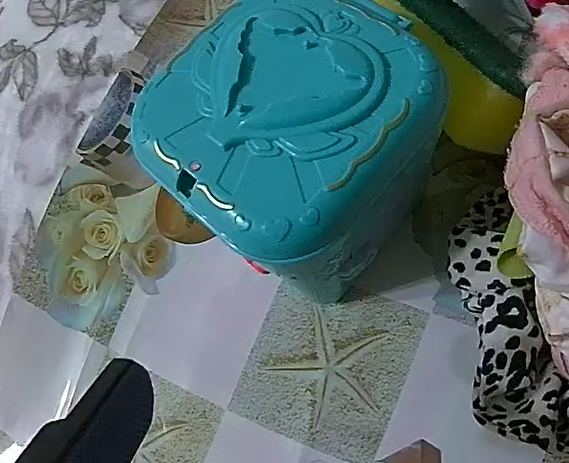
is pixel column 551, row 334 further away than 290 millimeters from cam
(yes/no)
no
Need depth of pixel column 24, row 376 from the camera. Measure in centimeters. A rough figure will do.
22 centimeters
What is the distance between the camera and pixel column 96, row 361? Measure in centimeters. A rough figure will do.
22 centimeters
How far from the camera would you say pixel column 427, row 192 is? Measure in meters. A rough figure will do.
0.21 meters
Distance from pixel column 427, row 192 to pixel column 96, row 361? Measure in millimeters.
161 millimeters
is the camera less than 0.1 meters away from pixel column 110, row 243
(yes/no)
no
